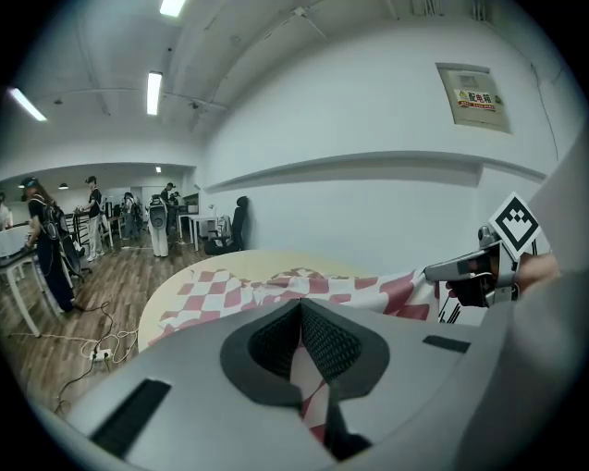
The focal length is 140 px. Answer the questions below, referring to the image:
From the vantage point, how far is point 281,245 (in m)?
1.68

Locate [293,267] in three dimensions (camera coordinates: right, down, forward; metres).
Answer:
(-0.005, 0.170, 0.716)

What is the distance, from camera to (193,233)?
3.24m

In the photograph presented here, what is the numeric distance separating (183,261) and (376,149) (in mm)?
3192

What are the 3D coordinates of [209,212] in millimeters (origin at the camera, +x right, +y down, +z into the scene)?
(-2156, -582, 3192)

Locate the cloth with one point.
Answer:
(307, 364)

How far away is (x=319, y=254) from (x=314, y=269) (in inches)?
25.47

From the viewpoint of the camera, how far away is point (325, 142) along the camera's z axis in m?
1.00

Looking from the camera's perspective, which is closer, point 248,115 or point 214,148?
point 248,115

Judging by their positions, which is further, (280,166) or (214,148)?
(214,148)

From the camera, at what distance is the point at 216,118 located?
243.2cm

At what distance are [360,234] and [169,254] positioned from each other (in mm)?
3520

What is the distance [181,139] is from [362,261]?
4.80 metres

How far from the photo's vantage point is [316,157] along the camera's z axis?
3.512 ft

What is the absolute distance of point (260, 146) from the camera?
5.055ft

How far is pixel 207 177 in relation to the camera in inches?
114.38

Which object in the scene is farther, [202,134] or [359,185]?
[202,134]

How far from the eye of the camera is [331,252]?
1.25 m
